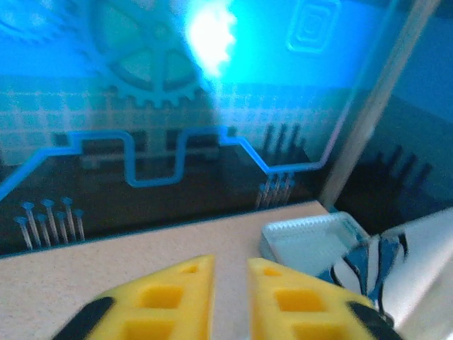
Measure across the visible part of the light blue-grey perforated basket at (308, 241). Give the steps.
Physical size: about 30.0 cm
Edges: (261, 254), (369, 237)
Size in the image = sqrt((369 - 261)^2 + (254 - 237)^2) = 109 px
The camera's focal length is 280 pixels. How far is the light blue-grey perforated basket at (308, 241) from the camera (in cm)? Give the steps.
Distance = focal length * physical size / size in the image = 280 * 30.0 / 109 = 77.1 cm
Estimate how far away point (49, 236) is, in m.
0.644
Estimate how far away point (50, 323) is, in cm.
51.3
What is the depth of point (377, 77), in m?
0.754
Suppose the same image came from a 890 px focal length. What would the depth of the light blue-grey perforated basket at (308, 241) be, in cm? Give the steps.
Distance = focal length * physical size / size in the image = 890 * 30.0 / 109 = 245.0 cm
